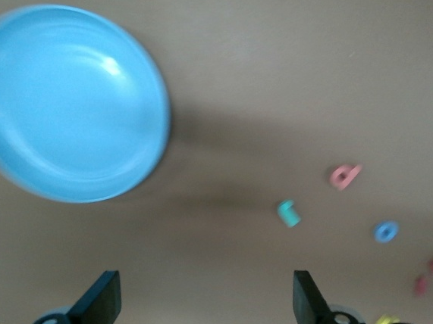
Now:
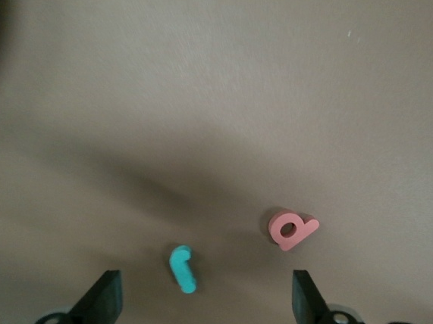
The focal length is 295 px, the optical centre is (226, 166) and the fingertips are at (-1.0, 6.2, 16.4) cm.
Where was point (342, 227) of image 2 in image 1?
[374, 167]
